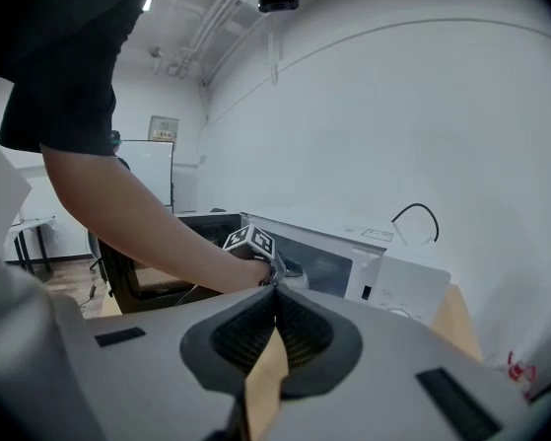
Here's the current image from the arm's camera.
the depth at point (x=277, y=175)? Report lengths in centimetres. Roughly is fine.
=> The z-distance from the camera to point (x=277, y=175) is 104 cm.
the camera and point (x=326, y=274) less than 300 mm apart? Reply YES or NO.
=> NO.
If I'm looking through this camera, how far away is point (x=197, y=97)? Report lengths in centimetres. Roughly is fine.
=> From where the picture was taken, point (x=197, y=97) is about 184 cm away.
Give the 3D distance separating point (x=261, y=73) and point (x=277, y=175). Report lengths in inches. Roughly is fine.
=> The distance of point (x=261, y=73) from point (x=277, y=175) is about 42 in.
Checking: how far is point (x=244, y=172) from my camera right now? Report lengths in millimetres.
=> Point (x=244, y=172) is at a depth of 1323 mm.
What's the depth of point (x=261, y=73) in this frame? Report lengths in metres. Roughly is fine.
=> The estimated depth of point (x=261, y=73) from the camera is 1.04 m.
